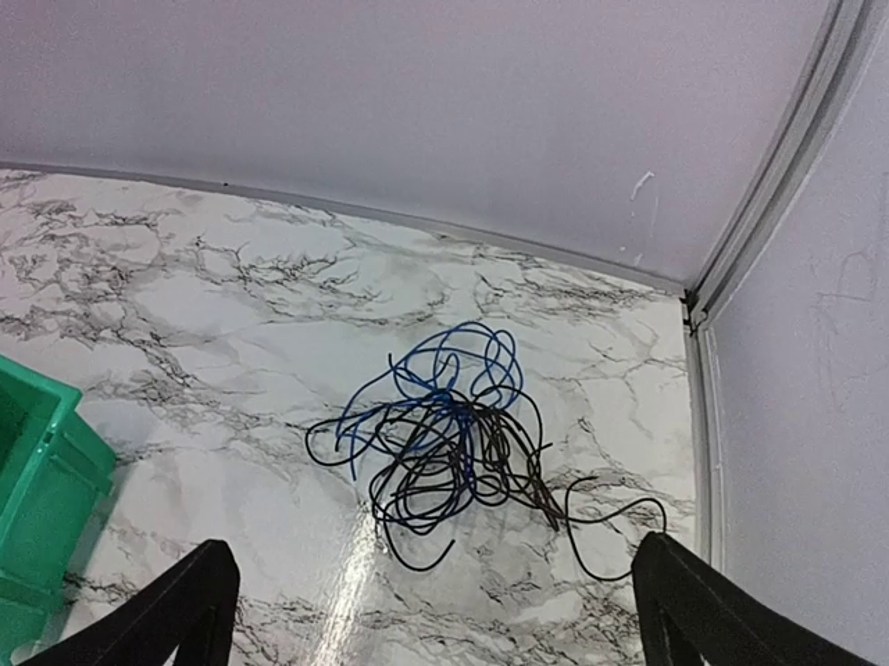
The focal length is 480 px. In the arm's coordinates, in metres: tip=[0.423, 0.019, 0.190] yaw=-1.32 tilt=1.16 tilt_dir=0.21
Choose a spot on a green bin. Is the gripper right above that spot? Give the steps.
Green bin: pixel (57, 465)
Where the gripper would land: (409, 631)
Offset right in the image ≈ -0.206 m
Offset up in the image ≈ 0.057 m
Image right, in the arm's axes = (cos(yaw), sin(yaw)) = (cos(-1.32), sin(-1.32)) = (0.248, -0.969)
Image up, in the arm's axes = (-sin(yaw), cos(yaw)) = (0.969, 0.248)
Move = offset right × image right + offset up × image up = -0.206 × (0.248, -0.969) + 0.057 × (0.969, 0.248) = (0.004, 0.214) m
Goal = tip + move = (0.423, 0.019) + (0.004, 0.214) = (0.427, 0.233) m
Distance to move = √(0.004² + 0.214²) = 0.214 m
Lined up (within 0.02 m)? 0.214 ≥ 0.02, so no
